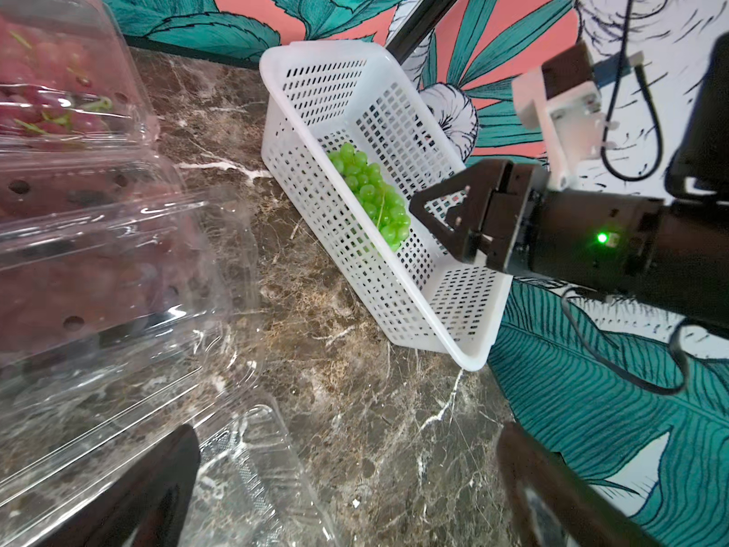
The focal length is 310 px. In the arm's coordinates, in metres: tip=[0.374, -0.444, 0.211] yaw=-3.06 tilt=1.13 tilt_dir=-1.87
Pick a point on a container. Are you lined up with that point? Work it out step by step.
Container: at (29, 80)
Going straight down, the gripper lands at: (186, 450)
Error right in the picture ~ -0.159 m
Error up in the picture ~ 0.196 m
Picture right, in the arm's axes = (cos(yaw), sin(yaw)) = (cos(-3.06), sin(-3.06)) = (-0.997, -0.082)
Picture up, in the arm's axes = (-sin(yaw), cos(yaw)) = (0.082, -0.997)
Move = error right * picture right + error up * picture up = -0.159 * (-0.997, -0.082) + 0.196 * (0.082, -0.997) = (0.175, -0.182) m
Target = tip + move = (0.374, -0.444) + (0.175, -0.182) = (0.549, -0.626) m
Length of the move = sqrt(0.175**2 + (-0.182)**2) = 0.252 m
Lined up (within 0.02 m)? 0.252 >= 0.02, so no
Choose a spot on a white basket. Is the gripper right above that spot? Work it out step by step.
White basket: at (345, 95)
Going straight down, the gripper lands at: (186, 450)
Error right in the picture ~ 0.088 m
Error up in the picture ~ 0.388 m
Picture right, in the arm's axes = (cos(yaw), sin(yaw)) = (cos(-3.06), sin(-3.06)) = (-0.997, -0.082)
Picture up, in the arm's axes = (-sin(yaw), cos(yaw)) = (0.082, -0.997)
Move = error right * picture right + error up * picture up = 0.088 * (-0.997, -0.082) + 0.388 * (0.082, -0.997) = (-0.056, -0.394) m
Target = tip + move = (0.374, -0.444) + (-0.056, -0.394) = (0.318, -0.838) m
Length of the move = sqrt((-0.056)**2 + (-0.394)**2) = 0.398 m
Lined up (within 0.02 m)? 0.398 >= 0.02, so no
